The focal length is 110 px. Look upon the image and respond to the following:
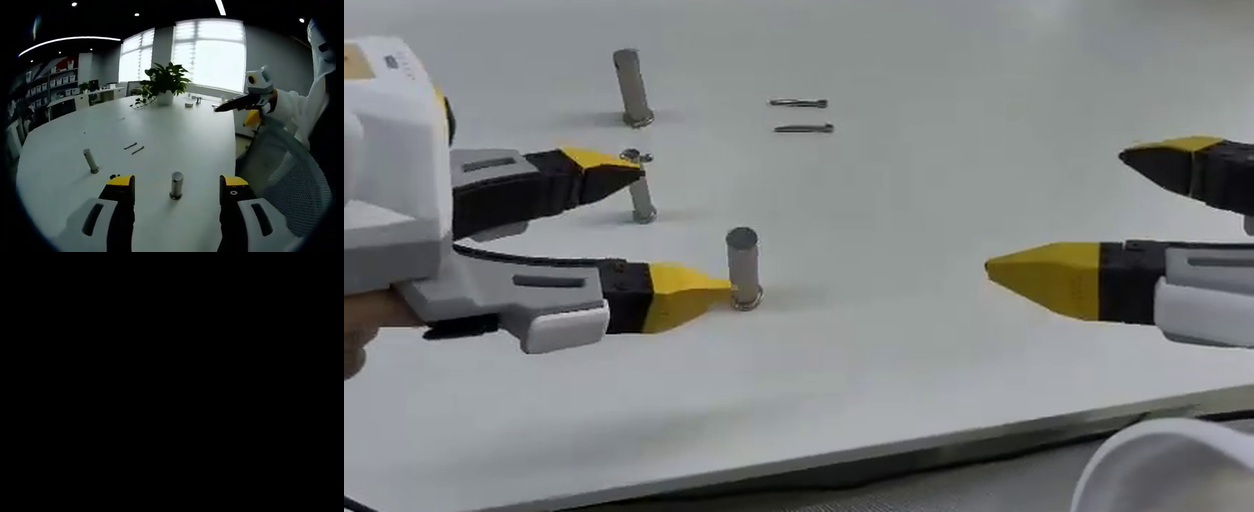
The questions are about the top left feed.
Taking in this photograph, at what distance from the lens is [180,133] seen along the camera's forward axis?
469 millimetres

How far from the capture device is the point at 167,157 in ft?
1.05

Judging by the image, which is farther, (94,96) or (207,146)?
(94,96)

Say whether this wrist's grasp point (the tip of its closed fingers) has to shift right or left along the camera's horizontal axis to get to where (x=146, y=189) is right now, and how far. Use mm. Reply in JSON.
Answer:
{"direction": "left", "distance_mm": 67}

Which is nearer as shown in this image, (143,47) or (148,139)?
(148,139)

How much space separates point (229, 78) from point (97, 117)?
2407 mm

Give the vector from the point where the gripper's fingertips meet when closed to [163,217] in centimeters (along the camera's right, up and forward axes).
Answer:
(-2.4, -10.4, 3.7)

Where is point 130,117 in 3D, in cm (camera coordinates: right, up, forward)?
(-26.0, 5.9, 59.8)

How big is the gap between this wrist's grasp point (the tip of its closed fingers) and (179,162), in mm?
190

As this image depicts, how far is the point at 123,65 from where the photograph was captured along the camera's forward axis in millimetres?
3362

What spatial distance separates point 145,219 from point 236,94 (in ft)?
8.08

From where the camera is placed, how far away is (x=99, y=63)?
376.8 centimetres

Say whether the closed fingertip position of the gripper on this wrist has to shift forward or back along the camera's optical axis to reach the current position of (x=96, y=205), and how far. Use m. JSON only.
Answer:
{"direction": "back", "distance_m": 0.068}

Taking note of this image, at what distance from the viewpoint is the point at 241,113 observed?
6.751ft

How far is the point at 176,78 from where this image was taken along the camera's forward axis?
2.689ft

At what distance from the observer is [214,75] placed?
7.031 feet

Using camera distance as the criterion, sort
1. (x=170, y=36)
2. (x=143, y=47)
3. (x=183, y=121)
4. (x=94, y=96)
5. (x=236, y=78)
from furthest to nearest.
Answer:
1. (x=94, y=96)
2. (x=143, y=47)
3. (x=170, y=36)
4. (x=236, y=78)
5. (x=183, y=121)

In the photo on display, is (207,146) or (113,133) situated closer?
(207,146)

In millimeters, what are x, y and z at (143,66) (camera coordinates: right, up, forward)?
(-981, 1906, 2957)

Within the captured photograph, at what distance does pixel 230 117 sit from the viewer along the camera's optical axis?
0.75 metres

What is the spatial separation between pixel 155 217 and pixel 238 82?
2.54 m

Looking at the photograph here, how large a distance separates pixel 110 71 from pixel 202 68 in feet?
12.96

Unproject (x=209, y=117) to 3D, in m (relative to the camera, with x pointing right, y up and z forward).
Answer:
(0.226, 0.076, 0.718)

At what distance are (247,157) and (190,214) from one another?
0.24 meters

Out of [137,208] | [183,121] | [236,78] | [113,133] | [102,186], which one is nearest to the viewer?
[137,208]

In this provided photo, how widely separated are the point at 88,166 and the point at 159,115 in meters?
0.49

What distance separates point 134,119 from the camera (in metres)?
0.58
